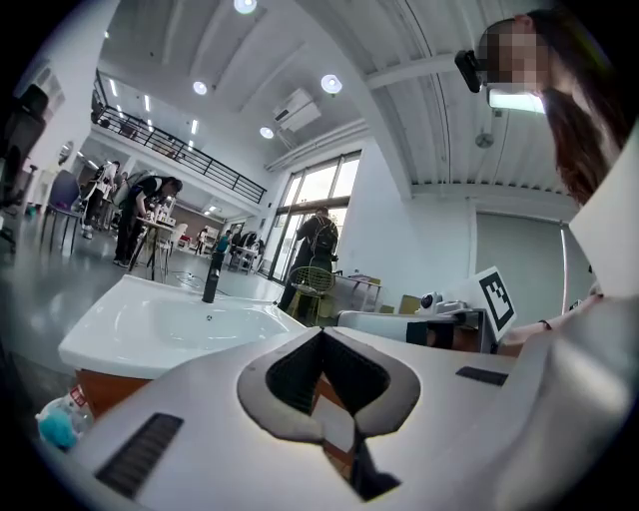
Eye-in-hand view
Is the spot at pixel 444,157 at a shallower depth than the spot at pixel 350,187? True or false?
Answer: true
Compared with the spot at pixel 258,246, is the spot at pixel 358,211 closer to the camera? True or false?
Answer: true
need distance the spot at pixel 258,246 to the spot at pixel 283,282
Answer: 1.63 meters
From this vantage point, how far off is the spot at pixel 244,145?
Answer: 5.08 meters
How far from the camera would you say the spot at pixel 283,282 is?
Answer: 4.25 meters
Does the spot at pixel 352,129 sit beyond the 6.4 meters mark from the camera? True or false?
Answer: false
